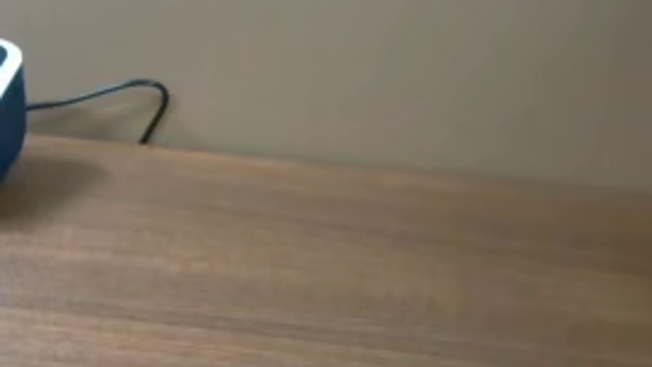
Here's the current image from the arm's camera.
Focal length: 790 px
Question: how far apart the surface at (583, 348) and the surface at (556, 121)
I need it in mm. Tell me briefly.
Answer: Somewhere around 236 mm.

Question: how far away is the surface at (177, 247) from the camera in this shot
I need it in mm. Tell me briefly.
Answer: Approximately 498 mm.

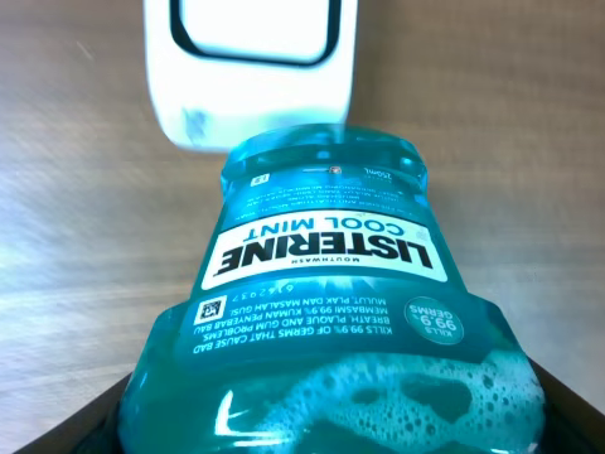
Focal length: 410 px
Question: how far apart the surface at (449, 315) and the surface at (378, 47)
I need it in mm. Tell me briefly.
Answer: Somewhere around 234 mm.

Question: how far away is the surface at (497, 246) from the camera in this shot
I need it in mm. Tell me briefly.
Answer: Approximately 265 mm.

